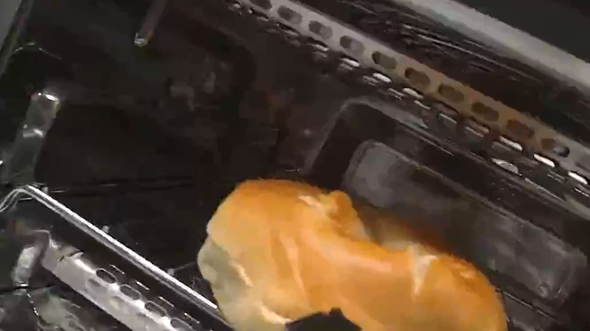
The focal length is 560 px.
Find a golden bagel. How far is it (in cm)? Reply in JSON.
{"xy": [353, 275], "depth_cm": 13.5}
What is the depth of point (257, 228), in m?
0.142
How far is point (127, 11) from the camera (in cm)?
21.4
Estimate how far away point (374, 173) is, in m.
0.456
